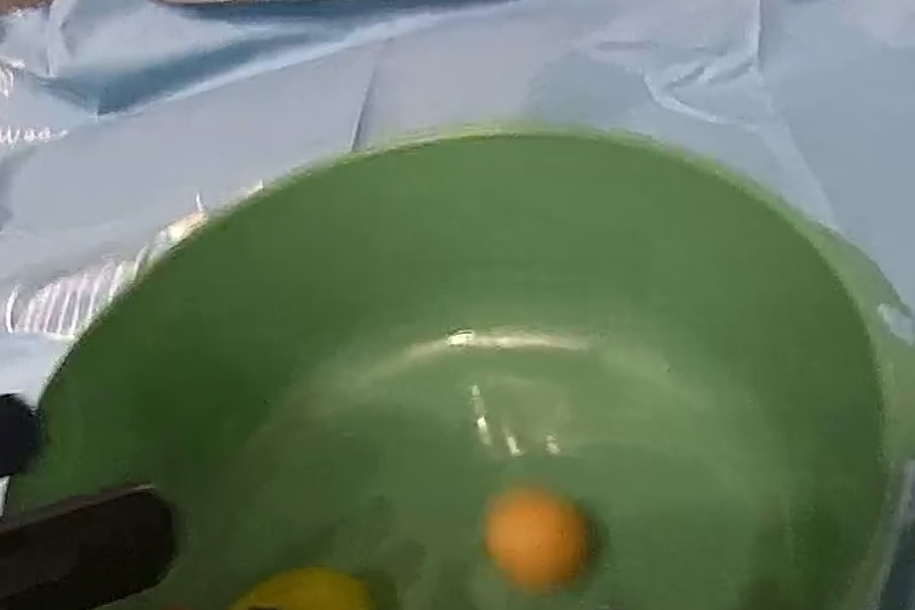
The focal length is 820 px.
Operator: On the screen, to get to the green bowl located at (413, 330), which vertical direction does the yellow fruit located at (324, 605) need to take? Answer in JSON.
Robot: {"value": "up"}
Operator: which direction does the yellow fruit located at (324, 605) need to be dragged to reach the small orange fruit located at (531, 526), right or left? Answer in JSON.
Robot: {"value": "right"}
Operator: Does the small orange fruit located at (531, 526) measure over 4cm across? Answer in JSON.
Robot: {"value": false}
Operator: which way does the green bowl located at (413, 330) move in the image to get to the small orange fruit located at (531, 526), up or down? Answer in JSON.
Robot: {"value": "down"}
